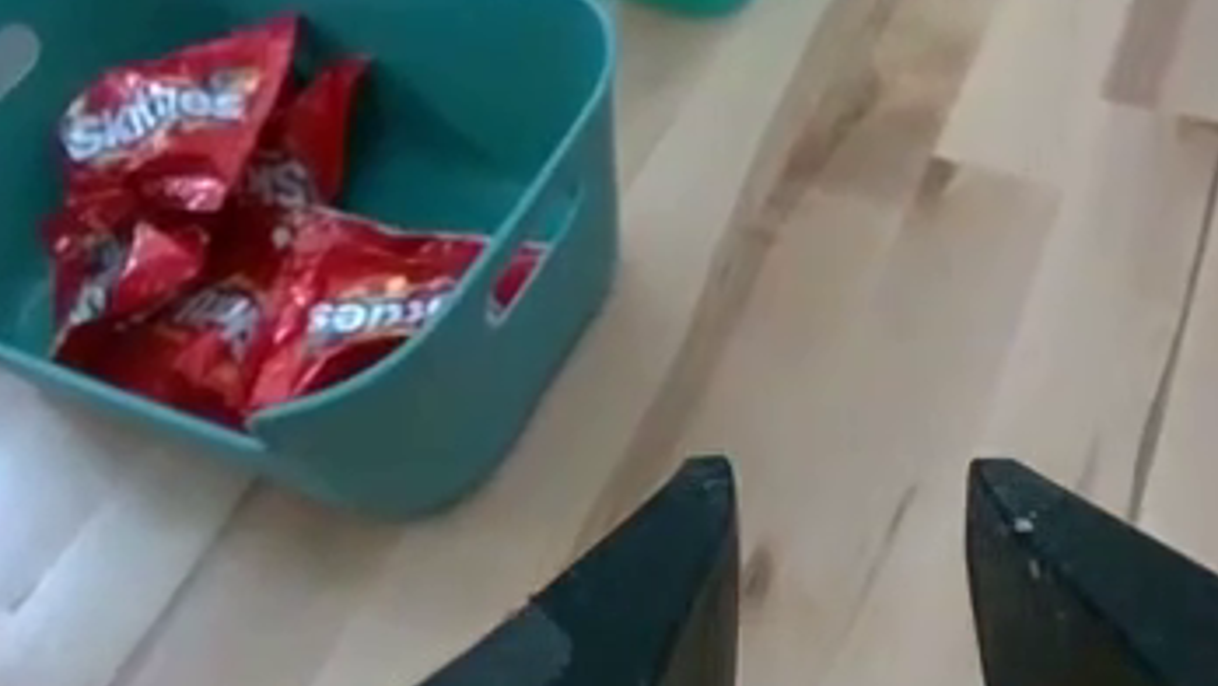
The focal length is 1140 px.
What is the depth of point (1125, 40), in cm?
39.1
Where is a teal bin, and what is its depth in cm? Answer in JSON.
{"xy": [481, 152], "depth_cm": 36.4}
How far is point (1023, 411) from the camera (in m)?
0.307
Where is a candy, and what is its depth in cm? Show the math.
Location: (162, 124)
Edges: (68, 170), (275, 105)
Size in pixels = sqrt((275 - 68)^2 + (170 - 105)^2) = 217 px
Physical size: about 6.7 cm
Depth = focal length * physical size / size in pixels = 1140 * 6.7 / 217 = 35.2 cm
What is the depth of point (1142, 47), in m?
0.389
